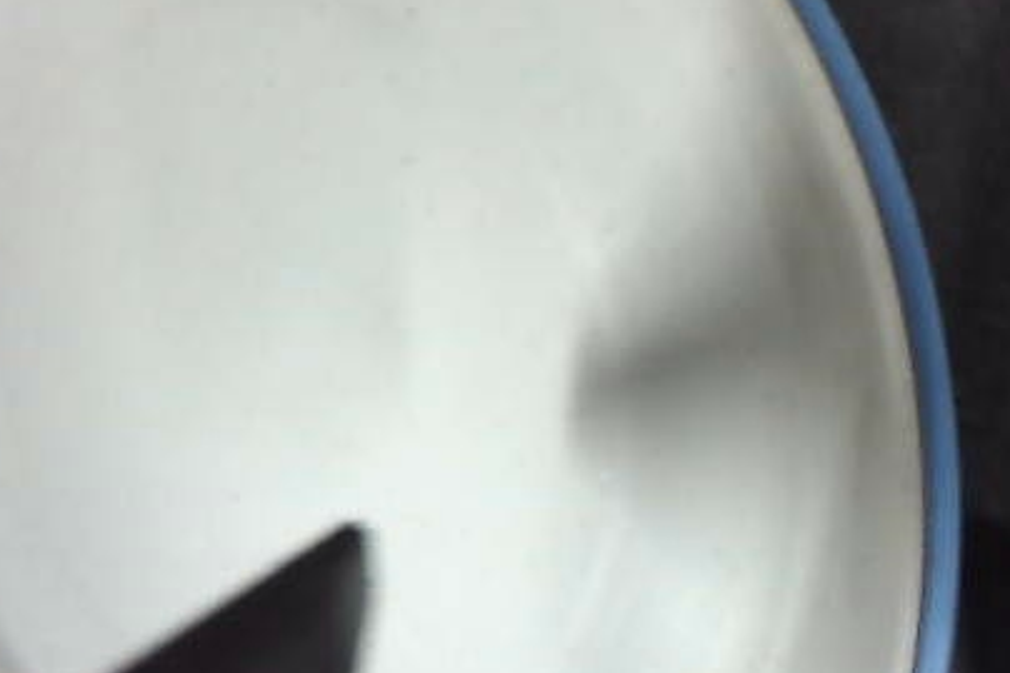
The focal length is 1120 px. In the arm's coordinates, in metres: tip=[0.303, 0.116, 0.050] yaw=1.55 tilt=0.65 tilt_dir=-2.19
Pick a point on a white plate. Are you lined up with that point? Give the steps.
White plate: at (218, 188)
Going straight down, the gripper lands at: (731, 529)
Offset right in the picture ≈ -0.082 m
Offset up in the picture ≈ 0.042 m
Picture right, in the arm's axes = (cos(yaw), sin(yaw)) = (cos(1.55), sin(1.55)) = (0.021, 1.000)
Picture up, in the arm's axes = (-sin(yaw), cos(yaw)) = (-1.000, 0.021)
Move = offset right × picture right + offset up × picture up = -0.082 × (0.021, 1.000) + 0.042 × (-1.000, 0.021) = (-0.044, -0.081) m
Target = tip + move = (0.303, 0.116) + (-0.044, -0.081) = (0.259, 0.035) m
Length of the move = √((-0.044)² + (-0.081)²) = 0.092 m
Lined up (within 0.02 m)? 0.092 ≥ 0.02, so no
